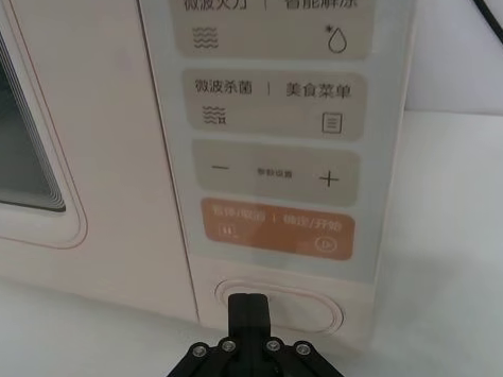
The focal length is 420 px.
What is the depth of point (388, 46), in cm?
11.3
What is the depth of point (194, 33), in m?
0.127
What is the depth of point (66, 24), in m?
0.141
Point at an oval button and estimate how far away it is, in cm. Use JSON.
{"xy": [312, 307], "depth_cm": 17.9}
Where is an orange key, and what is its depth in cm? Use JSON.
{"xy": [277, 229], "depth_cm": 16.1}
